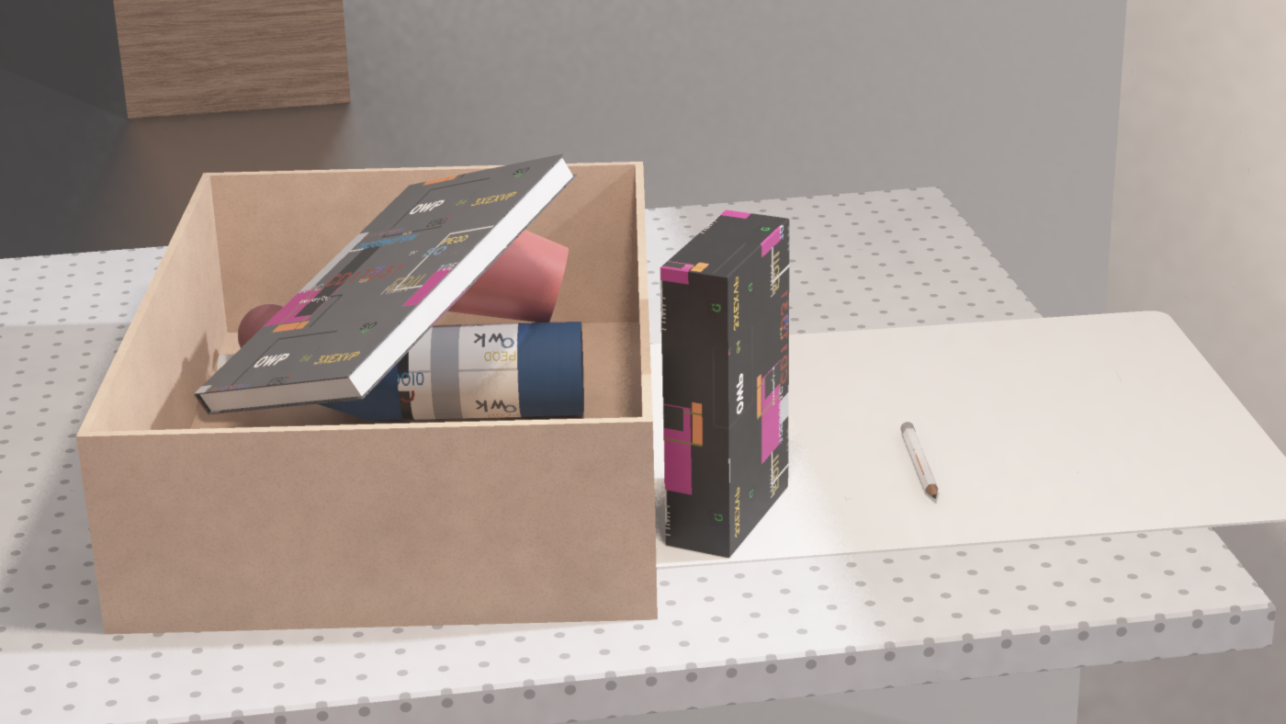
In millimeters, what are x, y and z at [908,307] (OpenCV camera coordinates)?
(189, -39, 1591)

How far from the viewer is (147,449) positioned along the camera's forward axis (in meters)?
1.166

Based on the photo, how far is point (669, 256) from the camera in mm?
1687

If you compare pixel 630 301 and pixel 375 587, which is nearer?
pixel 375 587

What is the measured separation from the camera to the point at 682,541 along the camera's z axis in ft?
4.191

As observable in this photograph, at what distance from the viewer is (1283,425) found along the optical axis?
1554 millimetres

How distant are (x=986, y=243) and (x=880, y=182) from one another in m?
0.299

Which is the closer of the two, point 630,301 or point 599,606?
point 599,606

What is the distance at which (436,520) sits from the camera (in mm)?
1186

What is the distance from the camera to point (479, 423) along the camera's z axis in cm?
116.6

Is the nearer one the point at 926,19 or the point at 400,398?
the point at 400,398

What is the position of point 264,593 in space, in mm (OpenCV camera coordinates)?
(-204, 125, 1204)

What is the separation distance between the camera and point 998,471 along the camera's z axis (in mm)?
1357

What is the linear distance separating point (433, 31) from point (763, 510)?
124.91 inches

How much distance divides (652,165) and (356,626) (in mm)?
2469

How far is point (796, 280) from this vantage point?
164.0cm

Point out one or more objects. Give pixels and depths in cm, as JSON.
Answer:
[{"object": "book", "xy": [385, 289], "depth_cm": 129.2}, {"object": "pencil", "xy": [919, 458], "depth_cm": 135.7}]

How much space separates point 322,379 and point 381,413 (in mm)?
194
